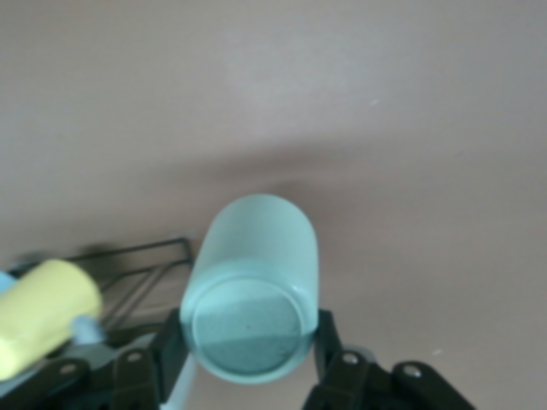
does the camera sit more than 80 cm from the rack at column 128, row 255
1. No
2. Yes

1. No

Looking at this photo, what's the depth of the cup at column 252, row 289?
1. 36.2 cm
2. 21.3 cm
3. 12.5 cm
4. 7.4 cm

3. 12.5 cm

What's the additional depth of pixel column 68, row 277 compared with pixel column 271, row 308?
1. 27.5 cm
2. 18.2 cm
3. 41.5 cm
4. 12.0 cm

2. 18.2 cm

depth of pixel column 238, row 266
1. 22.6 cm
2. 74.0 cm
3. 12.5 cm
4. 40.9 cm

3. 12.5 cm

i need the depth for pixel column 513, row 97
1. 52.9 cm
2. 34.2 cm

2. 34.2 cm

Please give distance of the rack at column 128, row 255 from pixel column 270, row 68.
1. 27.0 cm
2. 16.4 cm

1. 27.0 cm

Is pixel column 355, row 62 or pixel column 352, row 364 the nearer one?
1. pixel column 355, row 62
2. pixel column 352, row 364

2. pixel column 352, row 364

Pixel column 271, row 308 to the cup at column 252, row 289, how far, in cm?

1.0 cm

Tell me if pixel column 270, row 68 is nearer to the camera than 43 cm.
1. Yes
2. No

1. Yes

